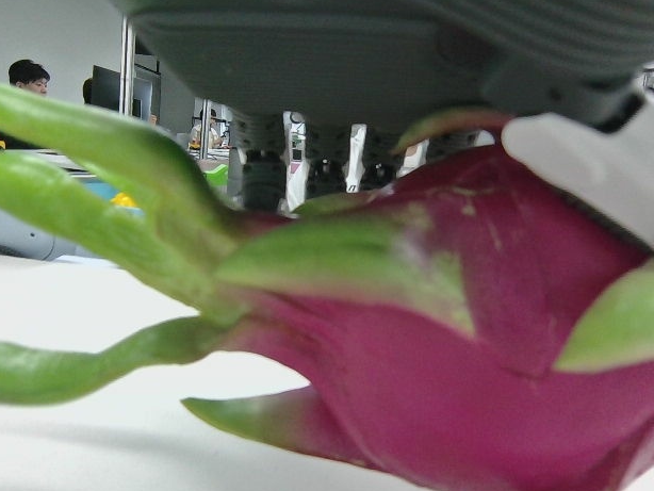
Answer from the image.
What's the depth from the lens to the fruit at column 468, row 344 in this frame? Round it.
About 9 cm.
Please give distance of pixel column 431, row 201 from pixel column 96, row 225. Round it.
8 cm
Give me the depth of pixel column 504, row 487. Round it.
About 10 cm.
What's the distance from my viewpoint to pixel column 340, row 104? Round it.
Depth: 9 cm.
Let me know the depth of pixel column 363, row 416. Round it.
Estimated at 10 cm.
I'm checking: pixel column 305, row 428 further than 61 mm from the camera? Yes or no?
Yes.
